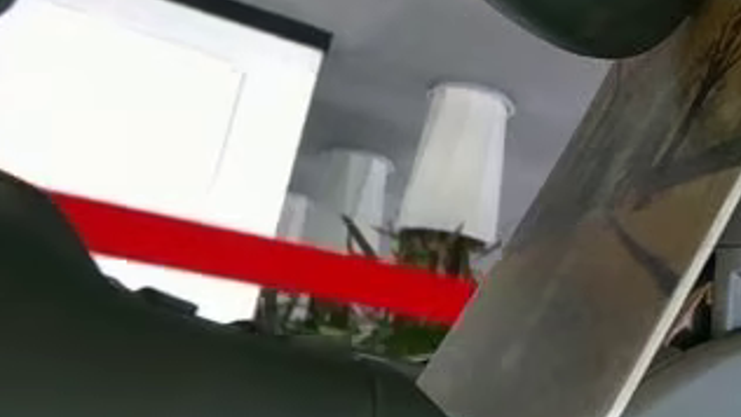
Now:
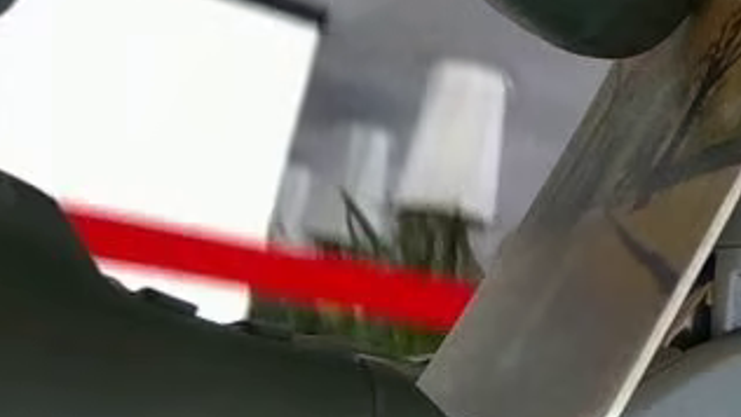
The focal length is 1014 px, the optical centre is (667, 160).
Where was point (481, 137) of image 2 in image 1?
[483, 159]
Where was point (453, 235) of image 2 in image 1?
[455, 254]
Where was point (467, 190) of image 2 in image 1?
[469, 211]
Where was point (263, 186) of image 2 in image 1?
[269, 206]
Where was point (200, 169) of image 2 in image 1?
[204, 190]
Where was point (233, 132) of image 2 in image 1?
[237, 153]
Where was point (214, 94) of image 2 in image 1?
[219, 115]
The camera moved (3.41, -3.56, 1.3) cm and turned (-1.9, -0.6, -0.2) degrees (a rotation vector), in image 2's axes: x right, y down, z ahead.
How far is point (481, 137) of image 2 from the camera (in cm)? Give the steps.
Same point in image 1: (483, 159)
Lens distortion: small
Corrected for the turn = (483, 159) rotated by (1.9, 0.6, 0.2) degrees = (494, 125)
Parallax in x = 494 - 481 = 13 px
Pixels from centre = 494 - 667 = -173 px
Depth = (focal length * move right - pixels from centre * move ahead) / parallax = (1014 * 3.41 - (-173) * 1.3) / 13 = (3457.74 - (-224.9)) / 13 = 3682.64 / 13 = 283.3 cm
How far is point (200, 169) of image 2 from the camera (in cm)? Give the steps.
Same point in image 1: (204, 190)
Lens distortion: small
Corrected for the turn = (204, 190) rotated by (1.9, 0.6, 0.2) degrees = (217, 155)
Parallax in x = 217 - 200 = 17 px
Pixels from centre = 217 - 667 = -450 px
Depth = (focal length * move right - pixels from centre * move ahead) / parallax = (1014 * 3.41 - (-450) * 1.3) / 17 = (3457.74 - (-585)) / 17 = 4042.74 / 17 = 237.8 cm
